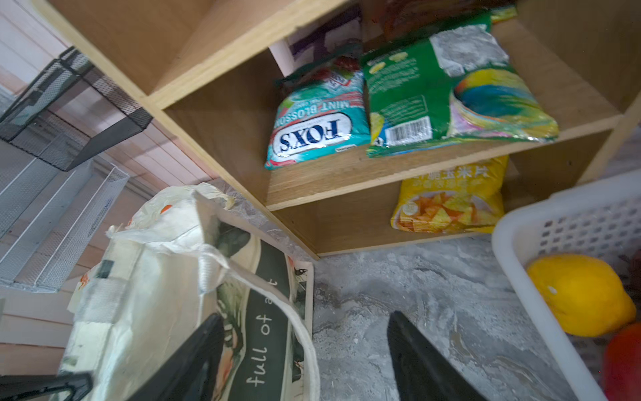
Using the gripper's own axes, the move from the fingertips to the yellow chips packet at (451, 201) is 20.1cm right, 5.3cm down and 20.3cm forward.
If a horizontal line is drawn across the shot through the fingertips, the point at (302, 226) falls above it.
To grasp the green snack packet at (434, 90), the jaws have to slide right.
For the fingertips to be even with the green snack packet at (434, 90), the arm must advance 15.7cm.
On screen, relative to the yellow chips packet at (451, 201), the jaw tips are lower.
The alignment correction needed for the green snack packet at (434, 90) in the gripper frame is 11.9cm right and 7.7cm up.
